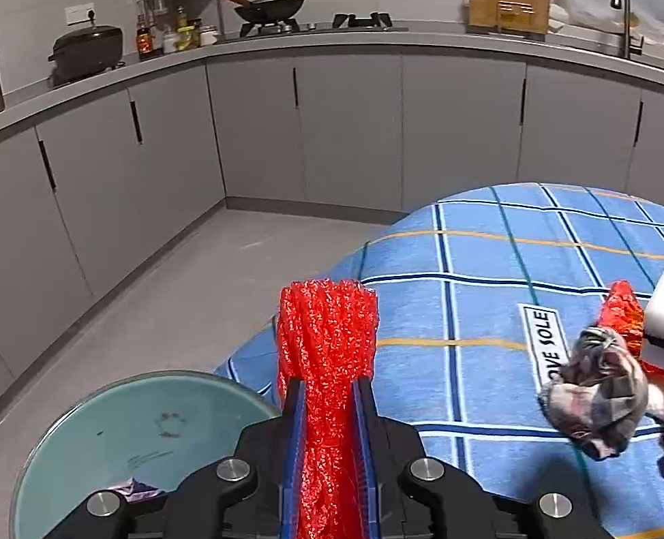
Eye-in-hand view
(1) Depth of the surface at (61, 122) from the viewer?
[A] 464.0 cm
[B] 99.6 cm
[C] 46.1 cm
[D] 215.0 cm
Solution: B
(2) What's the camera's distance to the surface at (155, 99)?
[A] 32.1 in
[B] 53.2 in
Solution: B
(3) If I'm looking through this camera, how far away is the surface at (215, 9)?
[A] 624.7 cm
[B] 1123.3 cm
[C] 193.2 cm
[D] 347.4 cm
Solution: C
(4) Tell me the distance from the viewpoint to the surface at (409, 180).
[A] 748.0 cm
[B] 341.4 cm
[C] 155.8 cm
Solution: C
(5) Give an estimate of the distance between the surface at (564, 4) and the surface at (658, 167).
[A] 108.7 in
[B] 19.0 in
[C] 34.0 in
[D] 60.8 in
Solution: C
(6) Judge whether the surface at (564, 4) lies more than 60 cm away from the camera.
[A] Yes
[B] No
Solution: A
